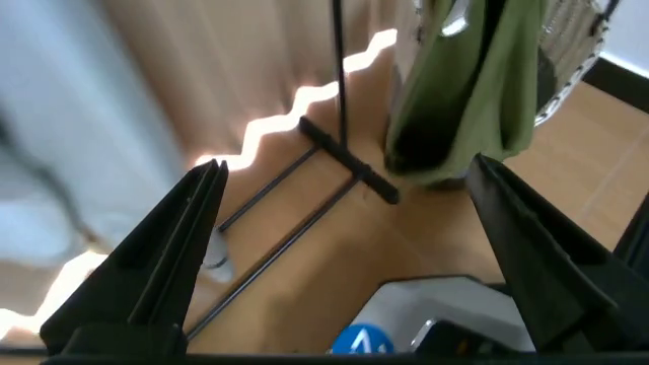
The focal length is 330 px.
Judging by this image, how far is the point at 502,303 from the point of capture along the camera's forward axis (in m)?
0.558

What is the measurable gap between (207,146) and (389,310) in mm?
579

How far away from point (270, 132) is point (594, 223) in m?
0.924

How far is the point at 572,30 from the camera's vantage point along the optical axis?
67.7 centimetres

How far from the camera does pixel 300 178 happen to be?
0.935 metres

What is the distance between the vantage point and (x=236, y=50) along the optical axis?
28.41 inches

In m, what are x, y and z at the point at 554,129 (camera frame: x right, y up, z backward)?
(0.720, 0.161, -1.005)

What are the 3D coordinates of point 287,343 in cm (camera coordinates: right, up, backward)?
(-7.6, -36.9, -74.8)

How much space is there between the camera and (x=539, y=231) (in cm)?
13.3

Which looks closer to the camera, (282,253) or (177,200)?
(177,200)

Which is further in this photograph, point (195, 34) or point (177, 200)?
point (195, 34)

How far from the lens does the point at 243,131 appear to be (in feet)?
2.953

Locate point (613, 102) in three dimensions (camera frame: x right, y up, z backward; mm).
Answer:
(933, 251, -1038)

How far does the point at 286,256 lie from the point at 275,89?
1.435 ft

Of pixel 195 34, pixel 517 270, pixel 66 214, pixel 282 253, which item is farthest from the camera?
pixel 282 253

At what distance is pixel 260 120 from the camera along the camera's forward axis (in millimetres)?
925

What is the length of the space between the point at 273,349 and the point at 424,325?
0.375 meters

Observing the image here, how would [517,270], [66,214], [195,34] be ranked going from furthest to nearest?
[195,34] > [66,214] > [517,270]

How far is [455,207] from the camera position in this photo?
35.13 inches

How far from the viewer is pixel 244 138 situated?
925 mm

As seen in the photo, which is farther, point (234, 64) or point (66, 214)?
point (234, 64)

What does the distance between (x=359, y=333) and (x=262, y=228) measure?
16.39 inches

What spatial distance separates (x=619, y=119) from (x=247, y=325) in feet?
4.080
